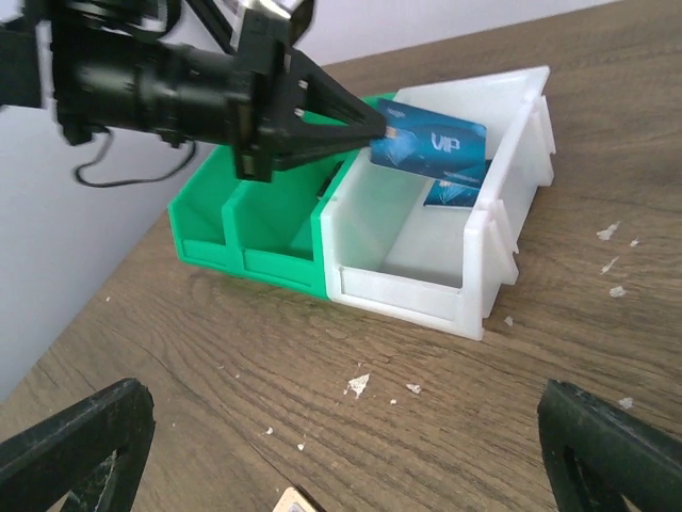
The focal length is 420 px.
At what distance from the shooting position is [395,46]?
1.955ft

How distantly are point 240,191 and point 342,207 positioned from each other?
0.130m

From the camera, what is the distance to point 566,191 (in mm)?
304

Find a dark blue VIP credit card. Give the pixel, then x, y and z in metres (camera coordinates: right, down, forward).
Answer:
[429, 147], at (0.063, -0.075, 0.288)

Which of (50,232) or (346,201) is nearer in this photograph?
(346,201)

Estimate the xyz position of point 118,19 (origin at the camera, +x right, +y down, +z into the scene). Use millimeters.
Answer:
(-124, -133, 233)

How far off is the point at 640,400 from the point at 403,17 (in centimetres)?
52.5

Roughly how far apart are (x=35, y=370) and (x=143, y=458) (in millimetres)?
609

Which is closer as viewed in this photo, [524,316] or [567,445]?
[567,445]

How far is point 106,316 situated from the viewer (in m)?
0.552

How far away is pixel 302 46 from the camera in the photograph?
27.31 inches

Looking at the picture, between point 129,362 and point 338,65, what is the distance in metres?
0.530

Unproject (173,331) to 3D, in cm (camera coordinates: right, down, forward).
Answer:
(-18.1, 8.2, 45.2)

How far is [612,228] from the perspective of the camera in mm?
268

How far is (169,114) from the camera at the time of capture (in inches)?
9.81

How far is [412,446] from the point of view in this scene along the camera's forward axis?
0.820 ft

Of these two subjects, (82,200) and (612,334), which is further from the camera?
(82,200)

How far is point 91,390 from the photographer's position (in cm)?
46.3
